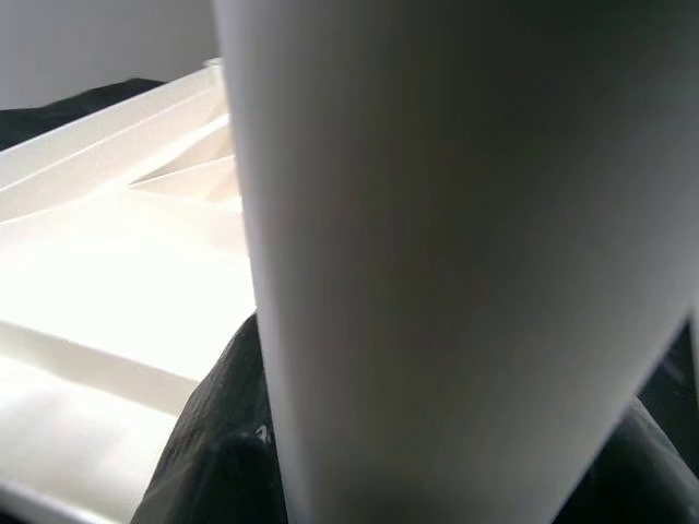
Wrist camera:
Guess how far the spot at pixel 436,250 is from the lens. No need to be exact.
5 cm

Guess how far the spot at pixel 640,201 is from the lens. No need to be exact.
5 cm

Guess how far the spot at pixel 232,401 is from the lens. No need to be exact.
6 cm

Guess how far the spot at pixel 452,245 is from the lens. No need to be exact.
5 cm

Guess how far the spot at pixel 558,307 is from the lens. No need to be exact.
6 cm

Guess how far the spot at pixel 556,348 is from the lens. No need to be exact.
6 cm

